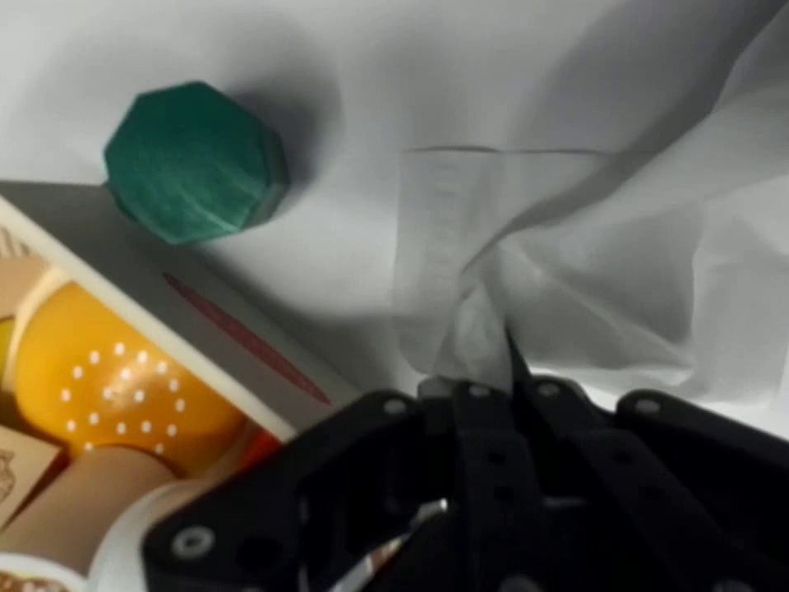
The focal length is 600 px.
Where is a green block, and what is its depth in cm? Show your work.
Location: (196, 163)
Opposite edges: (153, 232), (238, 104)
Size in the image = √((238 − 153)² + (232 − 104)²) = 154 px
True size ≈ 3.5 cm
Depth = focal length × true size / size in the image = 600 × 3.5 / 154 = 13.6 cm
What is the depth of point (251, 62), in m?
0.172
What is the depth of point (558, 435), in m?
0.109
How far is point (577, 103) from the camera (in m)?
0.175
